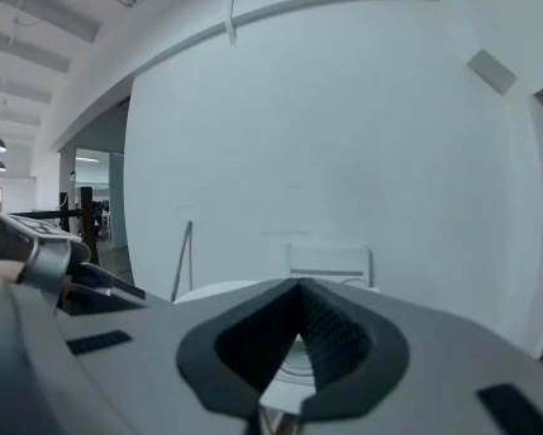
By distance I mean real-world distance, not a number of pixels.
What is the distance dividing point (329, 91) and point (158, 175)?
3.571 ft

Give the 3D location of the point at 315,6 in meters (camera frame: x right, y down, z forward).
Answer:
(0.191, -1.090, 0.613)

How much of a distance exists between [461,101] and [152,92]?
182.6 centimetres

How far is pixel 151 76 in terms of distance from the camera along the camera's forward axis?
1.093 m

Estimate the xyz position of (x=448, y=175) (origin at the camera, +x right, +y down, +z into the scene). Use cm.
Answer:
(69.7, -14.1, 55.1)

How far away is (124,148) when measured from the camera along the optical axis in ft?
4.129

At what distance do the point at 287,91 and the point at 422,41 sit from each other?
0.704m

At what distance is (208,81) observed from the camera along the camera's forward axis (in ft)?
2.957

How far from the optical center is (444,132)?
1.729 ft

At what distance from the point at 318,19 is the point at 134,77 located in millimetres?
1498

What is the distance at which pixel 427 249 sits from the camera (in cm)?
62.8

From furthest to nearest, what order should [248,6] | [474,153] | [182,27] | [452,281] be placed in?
[182,27]
[248,6]
[452,281]
[474,153]

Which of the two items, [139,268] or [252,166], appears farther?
[139,268]

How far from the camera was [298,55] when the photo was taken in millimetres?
699

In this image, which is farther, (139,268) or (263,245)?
(139,268)

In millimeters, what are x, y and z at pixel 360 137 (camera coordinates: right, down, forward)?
(354, -318, 666)

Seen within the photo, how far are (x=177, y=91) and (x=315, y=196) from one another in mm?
1066

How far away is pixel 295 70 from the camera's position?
71.7 cm

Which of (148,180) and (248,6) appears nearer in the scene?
(248,6)

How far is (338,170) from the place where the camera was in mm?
720

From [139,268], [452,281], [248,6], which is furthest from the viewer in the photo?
[139,268]

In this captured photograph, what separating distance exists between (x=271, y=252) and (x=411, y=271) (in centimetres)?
61.2

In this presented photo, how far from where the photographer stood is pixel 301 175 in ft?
2.562
